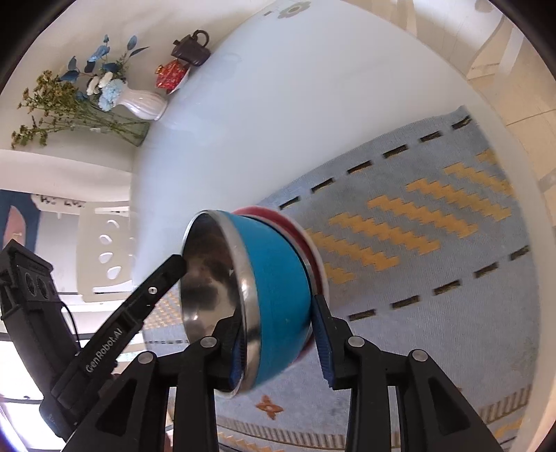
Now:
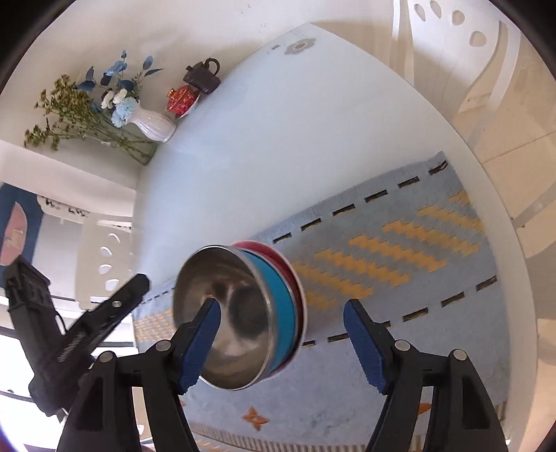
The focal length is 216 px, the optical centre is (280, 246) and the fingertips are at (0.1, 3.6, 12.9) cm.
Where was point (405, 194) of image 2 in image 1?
[427, 150]
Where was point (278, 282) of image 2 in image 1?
[289, 254]
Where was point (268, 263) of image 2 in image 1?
[278, 231]
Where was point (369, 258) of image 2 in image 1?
[393, 222]
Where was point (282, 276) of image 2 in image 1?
[296, 246]
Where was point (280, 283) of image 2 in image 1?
[293, 254]
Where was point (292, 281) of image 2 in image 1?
[307, 251]
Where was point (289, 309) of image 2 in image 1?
[304, 287]
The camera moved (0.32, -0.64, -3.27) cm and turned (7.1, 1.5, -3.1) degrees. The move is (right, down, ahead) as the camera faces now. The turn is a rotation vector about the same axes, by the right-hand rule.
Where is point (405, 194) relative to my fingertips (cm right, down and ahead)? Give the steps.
Match in image 1: (427, 150)
Lens distortion: too large to triangulate
Depth ~ 18.7 cm
Right of the camera ~ 12.6 cm
Down from the camera ~ -5.2 cm
From the fingertips = (right, down, depth) - fingertips = (12.6, -5.2, 18.7) - (0.1, 3.6, 12.9) = (12.5, -8.8, 5.8) cm
If I closed now, would that point be between the fingertips? no
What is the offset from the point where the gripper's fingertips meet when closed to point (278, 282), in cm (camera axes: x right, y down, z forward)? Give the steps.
Match in image 1: (289, 254)
Lens distortion: small
Without the rotation = (289, 254) rotated by (-7.1, -1.5, 3.1) degrees = (282, 281)
Parallax in x = 282 - 278 = 4 px, too small to triangulate
Depth ~ 15.6 cm
Right of the camera = (x - centre x) * depth / focal length = (278 - 280) * 15.6 / 216 = -0.1 cm
Down from the camera = (y - centre y) * depth / focal length = (282 - 246) * 15.6 / 216 = 2.6 cm
From the fingertips = (right, down, depth) - fingertips = (-0.1, 2.6, 15.6) - (0.1, 3.6, 12.9) = (-0.2, -1.0, 2.7) cm
If I closed now, would that point be between the fingertips? no
